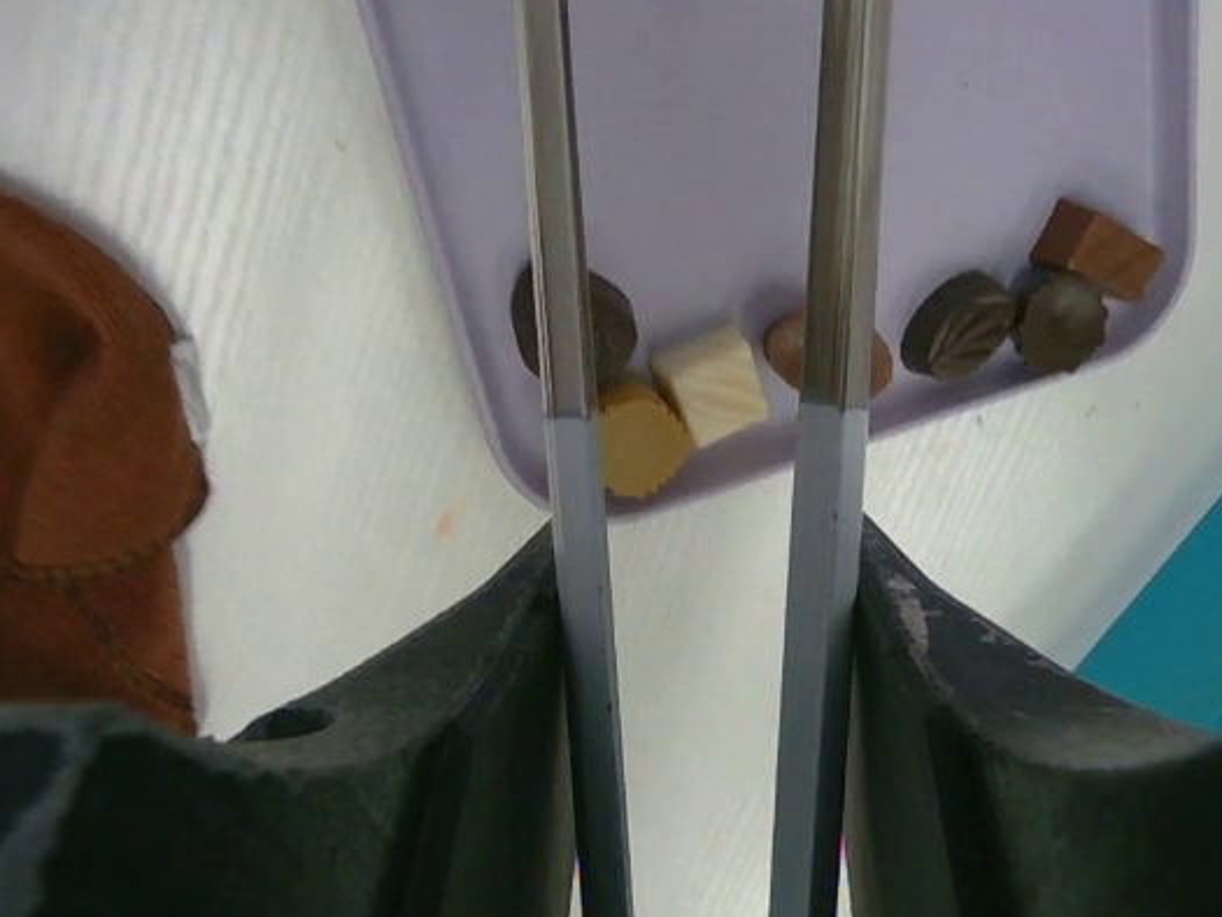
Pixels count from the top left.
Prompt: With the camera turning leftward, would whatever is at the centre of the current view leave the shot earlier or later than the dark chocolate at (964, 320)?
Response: later

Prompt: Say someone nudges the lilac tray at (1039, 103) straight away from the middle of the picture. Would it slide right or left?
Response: right

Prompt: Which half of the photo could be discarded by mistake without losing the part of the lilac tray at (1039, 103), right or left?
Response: left

